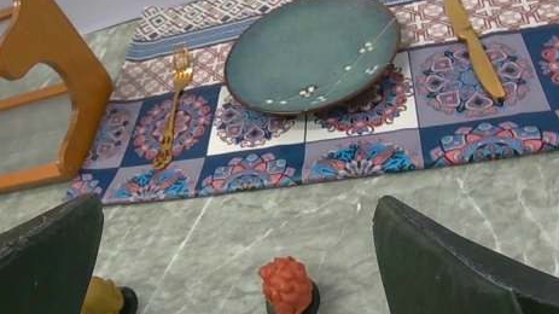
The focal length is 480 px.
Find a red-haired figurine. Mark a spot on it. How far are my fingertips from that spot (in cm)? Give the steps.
Where the fingertips would meet: at (234, 206), depth ≈ 14.9 cm
Red-haired figurine: at (291, 294), depth ≈ 35.4 cm
Forward = object depth - fingertip depth = 35.4 - 14.9 = 20.5 cm
Right of the fingertips ≈ 3.6 cm
Down from the fingertips ≈ 9.1 cm
Straight-line distance = √(forward² + right² + down²) = √(20.5² + 3.6² + 9.1²) = 22.7 cm
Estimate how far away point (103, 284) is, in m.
0.426
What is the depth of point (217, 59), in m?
0.658
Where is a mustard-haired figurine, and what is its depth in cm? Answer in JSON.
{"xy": [111, 306], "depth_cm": 42.7}
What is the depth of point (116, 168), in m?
0.582
